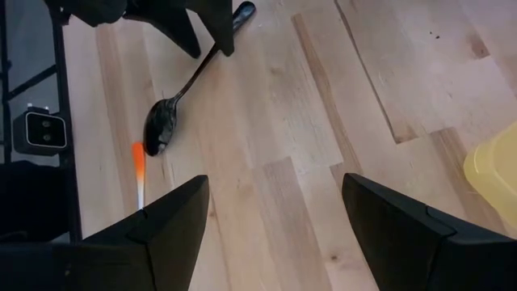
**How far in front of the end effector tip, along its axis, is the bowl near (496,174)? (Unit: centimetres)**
2.8 centimetres

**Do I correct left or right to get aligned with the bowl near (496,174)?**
right

